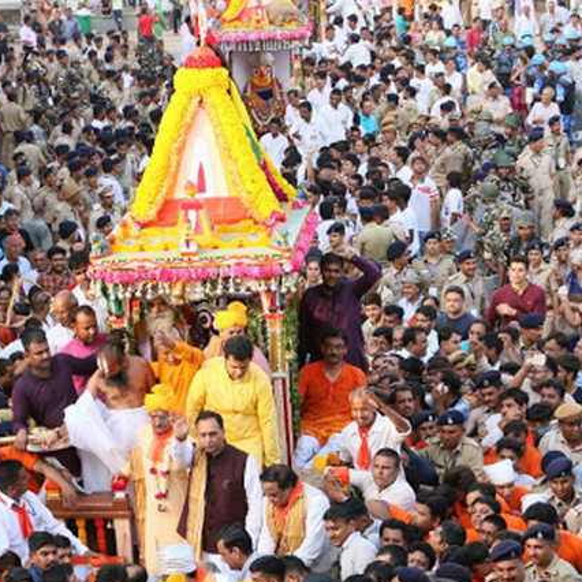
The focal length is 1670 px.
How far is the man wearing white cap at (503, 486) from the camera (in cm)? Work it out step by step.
Endpoints: (490, 464), (520, 512)
Physical span: about 35.8 cm
Span in the image = sqrt((520 - 490)^2 + (512 - 464)^2) = 57 px
Distance from the camera = focal length * physical span / span in the image = 1670 * 35.8 / 57 = 1048.9 cm
